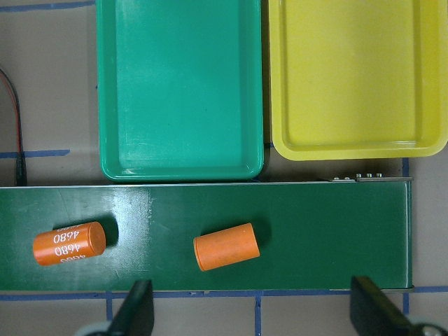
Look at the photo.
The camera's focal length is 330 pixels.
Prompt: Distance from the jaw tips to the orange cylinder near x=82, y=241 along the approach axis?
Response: Around 26.9 cm to go.

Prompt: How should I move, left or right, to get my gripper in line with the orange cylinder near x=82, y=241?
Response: Looks like left.

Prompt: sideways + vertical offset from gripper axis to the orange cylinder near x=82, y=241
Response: Move 20.4 cm left and 7.1 cm down.

